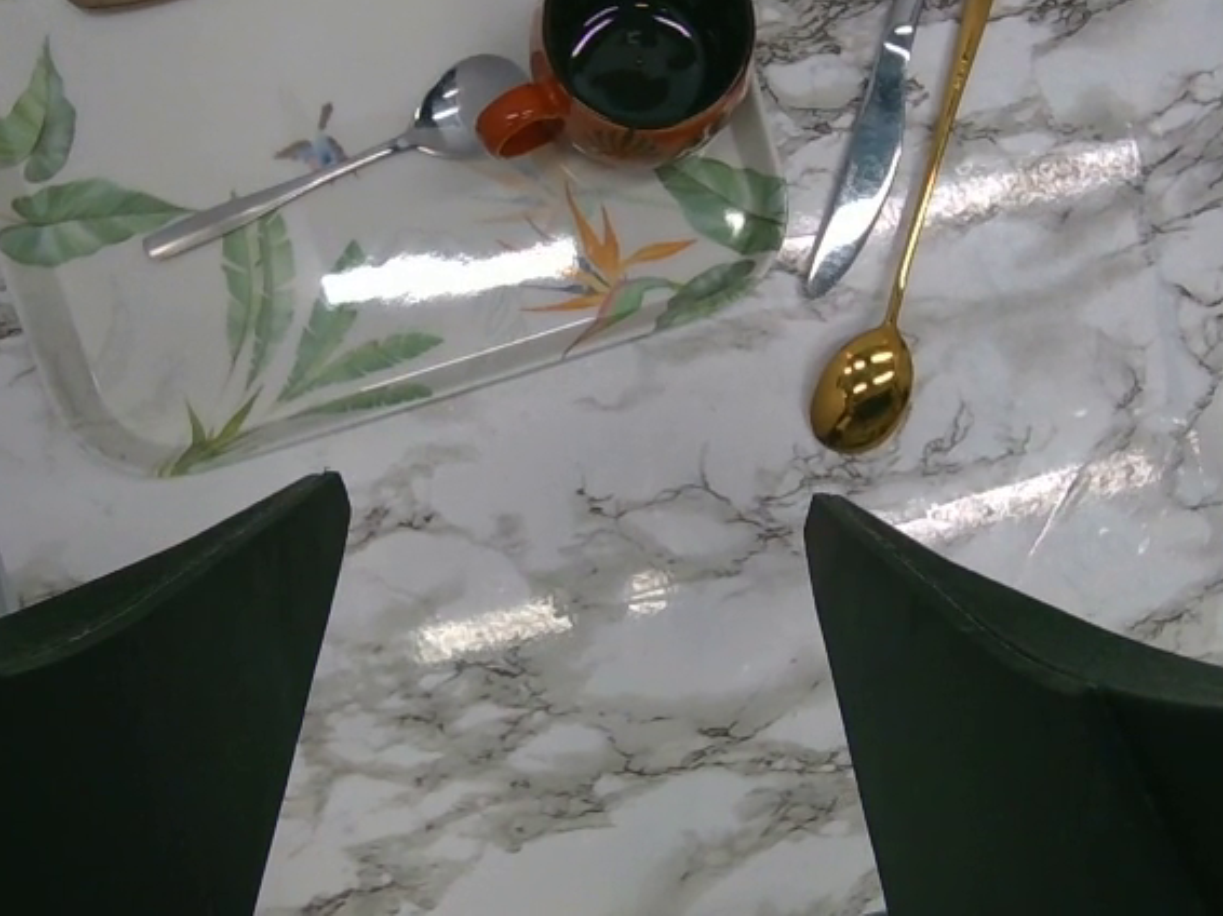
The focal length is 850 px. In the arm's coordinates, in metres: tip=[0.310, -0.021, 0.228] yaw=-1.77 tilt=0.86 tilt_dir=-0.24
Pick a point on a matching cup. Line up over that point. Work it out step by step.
Matching cup: pixel (644, 24)
Where the gripper would land: (568, 444)
Error right in the image ≈ 0.031 m
Error up in the image ≈ 0.166 m
Image right, in the arm's axes = (cos(yaw), sin(yaw)) = (cos(-1.77), sin(-1.77)) = (-0.198, -0.980)
Image up, in the arm's axes = (-sin(yaw), cos(yaw)) = (0.980, -0.198)
Move = error right × image right + error up × image up = 0.031 × (-0.198, -0.980) + 0.166 × (0.980, -0.198) = (0.157, -0.063) m
Target = tip + move = (0.310, -0.021) + (0.157, -0.063) = (0.467, -0.084) m
Length of the move = √(0.157² + (-0.063)²) = 0.169 m
Lined up before the move (within 0.02 m)? 0.169 ≥ 0.02, so no
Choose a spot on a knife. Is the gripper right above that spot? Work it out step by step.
Knife: pixel (880, 128)
Where the gripper would land: (568, 444)
Error right in the image ≈ 0.133 m
Error up in the image ≈ 0.132 m
Image right, in the arm's axes = (cos(yaw), sin(yaw)) = (cos(-1.77), sin(-1.77)) = (-0.198, -0.980)
Image up, in the arm's axes = (-sin(yaw), cos(yaw)) = (0.980, -0.198)
Move = error right × image right + error up × image up = 0.133 × (-0.198, -0.980) + 0.132 × (0.980, -0.198) = (0.103, -0.156) m
Target = tip + move = (0.310, -0.021) + (0.103, -0.156) = (0.413, -0.177) m
Length of the move = √(0.103² + (-0.156)²) = 0.187 m
Lined up (within 0.02 m)? 0.187 ≥ 0.02, so no
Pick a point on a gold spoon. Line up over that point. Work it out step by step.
Gold spoon: pixel (861, 398)
Where the gripper would land: (568, 444)
Error right in the image ≈ 0.123 m
Error up in the image ≈ 0.019 m
Image right, in the arm's axes = (cos(yaw), sin(yaw)) = (cos(-1.77), sin(-1.77)) = (-0.198, -0.980)
Image up, in the arm's axes = (-sin(yaw), cos(yaw)) = (0.980, -0.198)
Move = error right × image right + error up × image up = 0.123 × (-0.198, -0.980) + 0.019 × (0.980, -0.198) = (-0.006, -0.124) m
Target = tip + move = (0.310, -0.021) + (-0.006, -0.124) = (0.304, -0.145) m
Length of the move = √((-0.006)² + (-0.124)²) = 0.124 m
Lined up before the move (within 0.02 m)? 0.124 ≥ 0.02, so no
